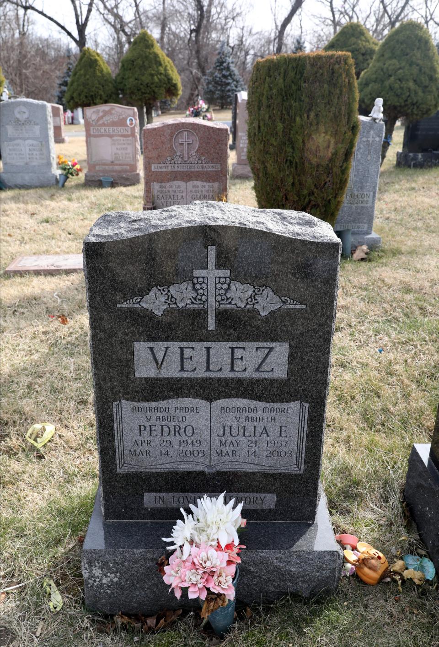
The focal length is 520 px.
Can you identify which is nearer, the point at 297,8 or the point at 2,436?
the point at 2,436

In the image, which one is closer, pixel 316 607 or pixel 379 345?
pixel 316 607

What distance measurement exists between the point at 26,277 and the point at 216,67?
29.9 metres

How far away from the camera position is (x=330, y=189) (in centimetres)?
593

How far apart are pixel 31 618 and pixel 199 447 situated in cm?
98

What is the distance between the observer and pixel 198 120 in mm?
6242

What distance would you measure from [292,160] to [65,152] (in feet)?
42.1

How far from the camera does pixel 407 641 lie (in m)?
2.05

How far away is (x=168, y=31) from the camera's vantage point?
35.4 meters

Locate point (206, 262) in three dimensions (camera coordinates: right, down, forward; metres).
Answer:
(-0.05, -0.23, 1.94)

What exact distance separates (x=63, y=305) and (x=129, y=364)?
3.35 m

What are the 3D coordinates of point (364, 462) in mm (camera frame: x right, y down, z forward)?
(833, 798, 3006)

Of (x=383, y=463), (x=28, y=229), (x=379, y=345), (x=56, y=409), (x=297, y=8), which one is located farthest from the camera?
(x=297, y=8)

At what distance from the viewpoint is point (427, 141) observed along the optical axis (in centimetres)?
1240

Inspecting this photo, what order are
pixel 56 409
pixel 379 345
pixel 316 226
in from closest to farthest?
pixel 316 226
pixel 56 409
pixel 379 345

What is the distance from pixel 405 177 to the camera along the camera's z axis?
37.0 feet

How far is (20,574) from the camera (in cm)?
235

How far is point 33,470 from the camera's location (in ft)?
9.86

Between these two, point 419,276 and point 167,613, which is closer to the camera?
point 167,613

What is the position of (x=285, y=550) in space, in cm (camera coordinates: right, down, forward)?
(28, 95, 218)

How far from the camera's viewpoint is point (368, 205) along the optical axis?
7.07 m

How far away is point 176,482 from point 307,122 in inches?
176

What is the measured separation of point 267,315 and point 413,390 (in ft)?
6.85
